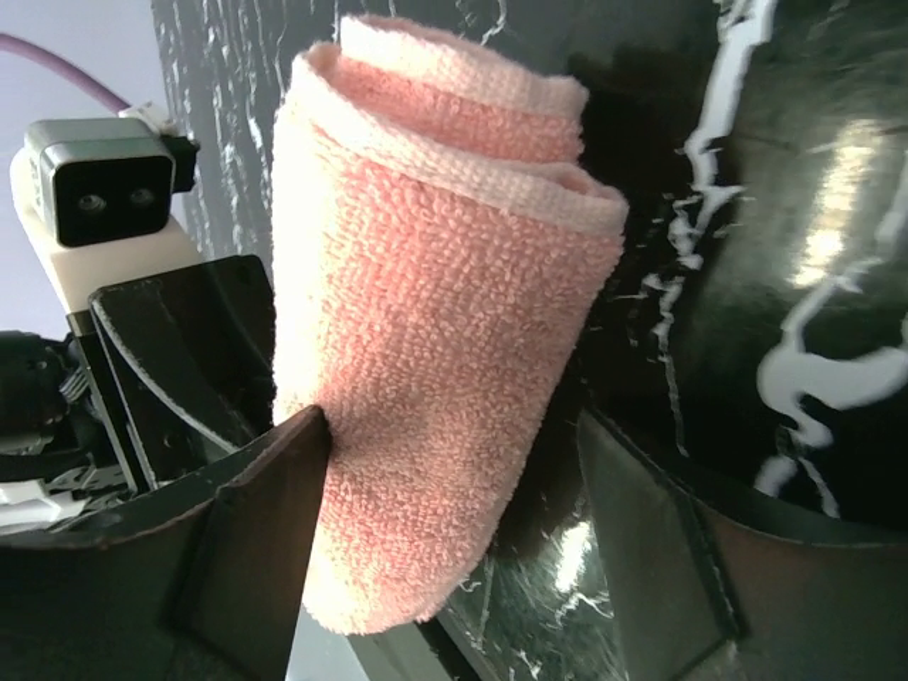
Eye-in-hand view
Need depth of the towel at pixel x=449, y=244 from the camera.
around 0.109 meters
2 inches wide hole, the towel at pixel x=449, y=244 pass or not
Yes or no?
no
